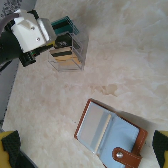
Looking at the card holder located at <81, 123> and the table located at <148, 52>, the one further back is the card holder.
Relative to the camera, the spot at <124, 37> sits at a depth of 31.3 cm.
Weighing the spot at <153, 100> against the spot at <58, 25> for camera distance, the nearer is the spot at <153, 100>.
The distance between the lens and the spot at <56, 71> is 45.5 cm.
